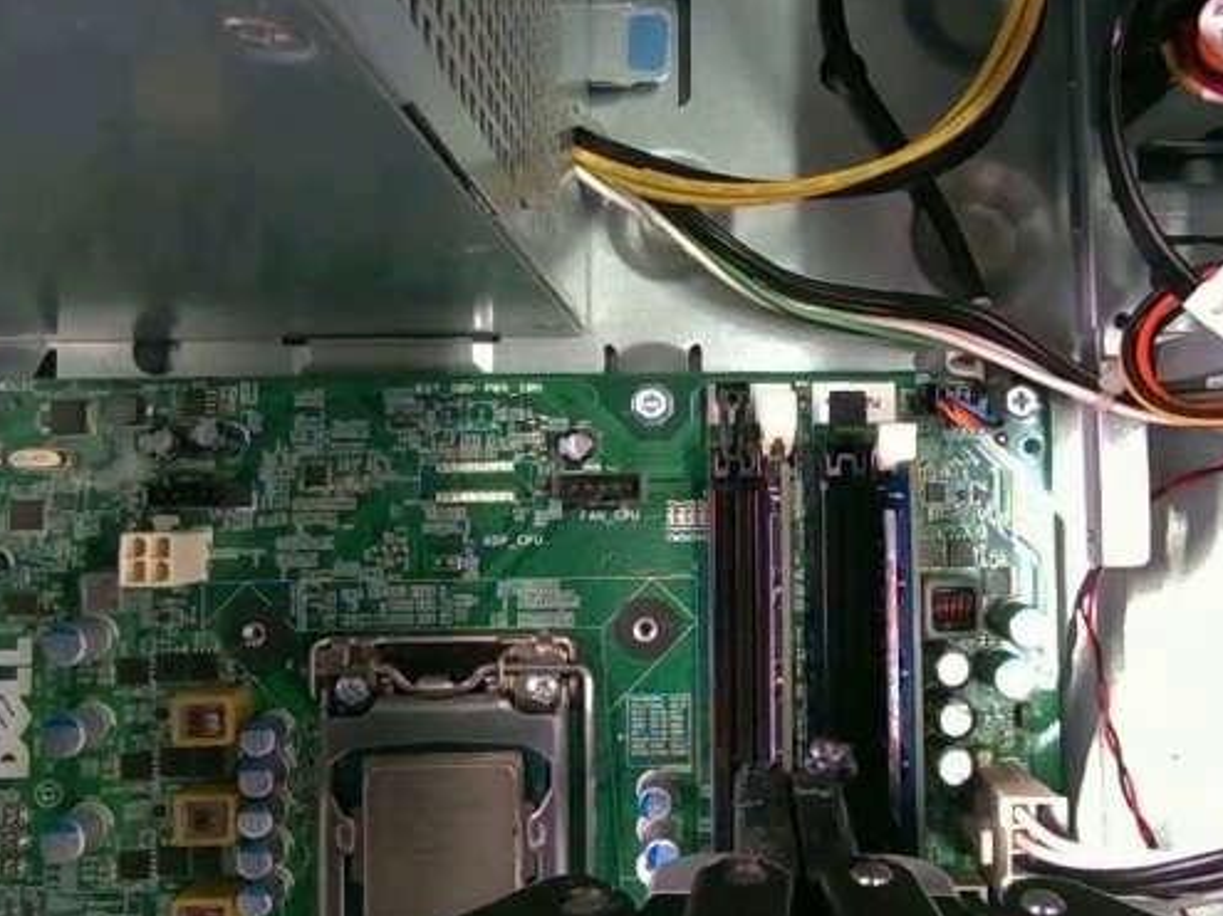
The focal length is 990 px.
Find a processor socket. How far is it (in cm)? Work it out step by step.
Location: (434, 818)
Edge pixels: (362, 842), (523, 842)
Size in pixels = 523 - 362 = 161 px
Physical size ≈ 3.0 cm
Depth = focal length · physical size / size in pixels = 990 · 3.0 / 161 = 18.4 cm
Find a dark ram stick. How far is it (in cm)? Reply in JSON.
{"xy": [741, 610], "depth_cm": 18.6}
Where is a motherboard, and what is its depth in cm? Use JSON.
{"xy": [558, 558], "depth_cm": 19.0}
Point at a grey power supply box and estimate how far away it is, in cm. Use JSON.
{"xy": [184, 90], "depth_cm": 7.3}
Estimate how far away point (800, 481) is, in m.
0.183
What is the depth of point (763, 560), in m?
0.185
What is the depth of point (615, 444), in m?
0.192
